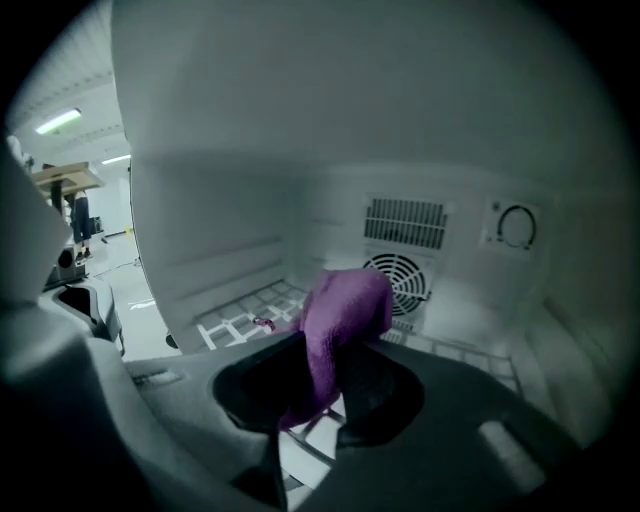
1. Figure out the depth difference between the point at (329,172) and the closer point at (227,337)
(in cm)
2.9 centimetres more distance.
2. Guess how far the purple cloth at (344,312) is from the lens. (in cm)
It's about 9.1 centimetres away.
3. please estimate depth for the point at (385,174)
(in cm)
Somewhere near 13.9 centimetres.
